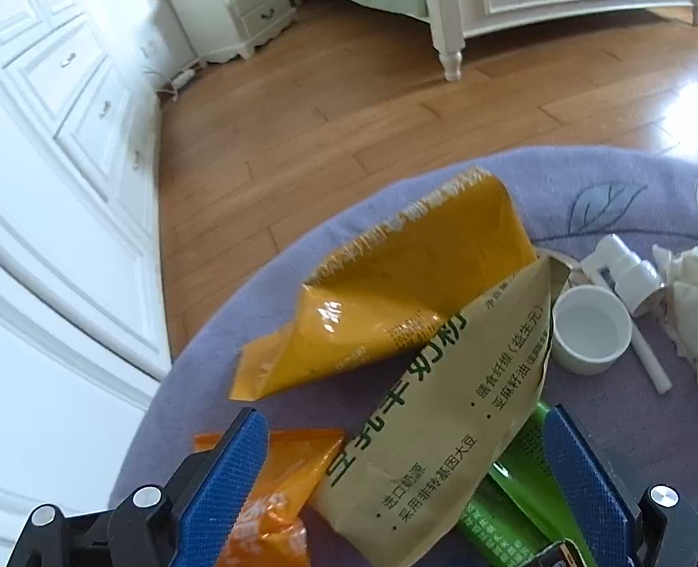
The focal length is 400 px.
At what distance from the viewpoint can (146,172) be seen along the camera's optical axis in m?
1.297

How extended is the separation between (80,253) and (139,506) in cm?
79.4

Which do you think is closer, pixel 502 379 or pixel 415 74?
pixel 502 379

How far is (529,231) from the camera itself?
183 millimetres

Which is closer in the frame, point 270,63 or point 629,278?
point 629,278

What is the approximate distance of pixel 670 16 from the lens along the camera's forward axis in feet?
4.595

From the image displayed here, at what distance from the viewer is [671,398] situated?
125 mm

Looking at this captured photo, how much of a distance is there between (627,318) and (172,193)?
1.475m

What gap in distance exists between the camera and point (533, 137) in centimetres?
100.0

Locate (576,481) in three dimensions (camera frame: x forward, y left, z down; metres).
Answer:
(0.076, -0.053, 0.047)

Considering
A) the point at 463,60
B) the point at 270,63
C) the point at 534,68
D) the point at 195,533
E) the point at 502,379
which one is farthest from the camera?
the point at 270,63

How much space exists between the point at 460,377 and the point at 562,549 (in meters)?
0.074

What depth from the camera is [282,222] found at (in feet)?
3.492

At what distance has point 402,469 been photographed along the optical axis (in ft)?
0.405

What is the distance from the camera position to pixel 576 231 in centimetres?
17.7

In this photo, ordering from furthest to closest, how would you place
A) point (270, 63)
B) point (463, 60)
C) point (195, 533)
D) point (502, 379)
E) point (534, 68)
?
point (270, 63)
point (463, 60)
point (534, 68)
point (502, 379)
point (195, 533)

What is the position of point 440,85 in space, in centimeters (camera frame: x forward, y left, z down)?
(126.6, -29.9, -69.3)

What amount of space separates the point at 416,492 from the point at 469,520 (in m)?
0.026

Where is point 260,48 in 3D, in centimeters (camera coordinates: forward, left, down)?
(203.3, 55.0, -136.4)

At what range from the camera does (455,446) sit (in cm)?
12.2

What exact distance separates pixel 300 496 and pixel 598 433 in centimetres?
11.8

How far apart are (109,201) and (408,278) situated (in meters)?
1.007

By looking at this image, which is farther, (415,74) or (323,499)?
(415,74)
